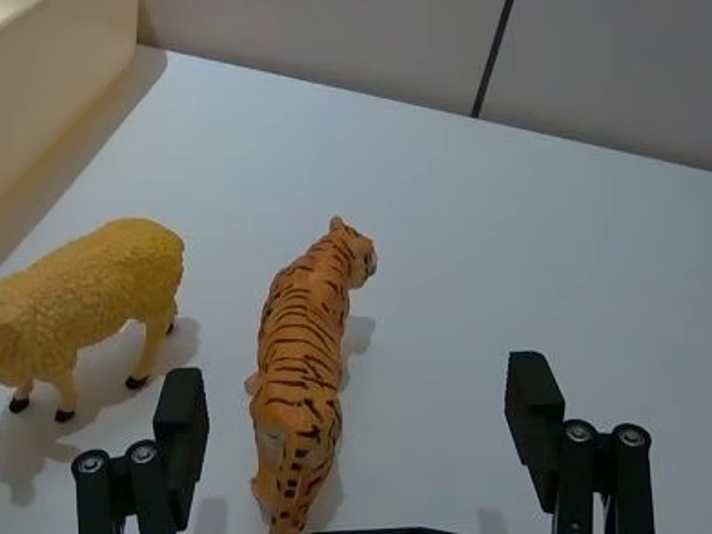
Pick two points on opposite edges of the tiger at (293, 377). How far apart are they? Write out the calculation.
Physical span ≈ 2.3 cm
Edge pixels: (257, 369), (340, 387)
Span in the image = √((340 − 257)² + (387 − 369)²) = 85 px
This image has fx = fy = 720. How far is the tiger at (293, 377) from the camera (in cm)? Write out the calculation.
Depth = focal length × physical span ÷ span in the image = 720 × 2.3 ÷ 85 = 19.5 cm
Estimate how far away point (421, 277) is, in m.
0.32
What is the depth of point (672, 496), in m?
0.24
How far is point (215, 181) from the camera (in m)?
0.34
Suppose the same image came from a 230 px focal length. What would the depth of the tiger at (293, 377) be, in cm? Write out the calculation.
Depth = focal length × physical span ÷ span in the image = 230 × 2.3 ÷ 85 = 6.2 cm
